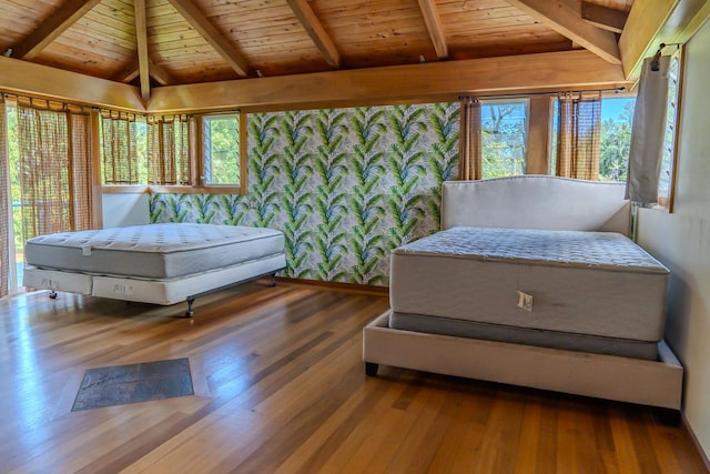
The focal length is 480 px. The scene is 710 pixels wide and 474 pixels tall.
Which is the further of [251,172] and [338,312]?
[251,172]

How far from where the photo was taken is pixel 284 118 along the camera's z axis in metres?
5.64

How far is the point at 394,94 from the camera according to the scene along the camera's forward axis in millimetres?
4930

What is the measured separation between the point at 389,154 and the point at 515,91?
4.51ft

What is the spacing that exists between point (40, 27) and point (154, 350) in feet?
11.6

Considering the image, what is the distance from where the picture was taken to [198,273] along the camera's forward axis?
4285mm

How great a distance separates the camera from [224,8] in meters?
4.89

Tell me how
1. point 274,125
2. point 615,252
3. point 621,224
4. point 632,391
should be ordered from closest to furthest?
1. point 632,391
2. point 615,252
3. point 621,224
4. point 274,125

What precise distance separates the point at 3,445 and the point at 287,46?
4356 millimetres

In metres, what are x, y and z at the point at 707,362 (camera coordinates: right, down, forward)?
(1.50, 0.53, 2.05)

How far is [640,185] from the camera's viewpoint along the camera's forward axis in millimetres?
2979

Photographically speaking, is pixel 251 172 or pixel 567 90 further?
pixel 251 172

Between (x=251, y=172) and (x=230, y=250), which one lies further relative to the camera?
(x=251, y=172)

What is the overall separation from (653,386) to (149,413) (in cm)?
249

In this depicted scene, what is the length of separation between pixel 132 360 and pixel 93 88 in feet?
12.2

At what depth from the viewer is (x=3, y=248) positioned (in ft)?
15.5

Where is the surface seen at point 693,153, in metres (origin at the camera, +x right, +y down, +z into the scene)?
(1.67, -0.41, 2.38)

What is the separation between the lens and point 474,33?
4.45 m

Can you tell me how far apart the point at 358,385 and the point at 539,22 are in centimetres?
340

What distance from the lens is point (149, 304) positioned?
4.65 meters

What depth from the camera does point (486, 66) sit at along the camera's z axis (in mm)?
4520

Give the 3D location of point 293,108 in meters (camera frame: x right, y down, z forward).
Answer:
(-0.71, -1.49, 5.57)

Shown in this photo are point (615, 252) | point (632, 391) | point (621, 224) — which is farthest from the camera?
point (621, 224)
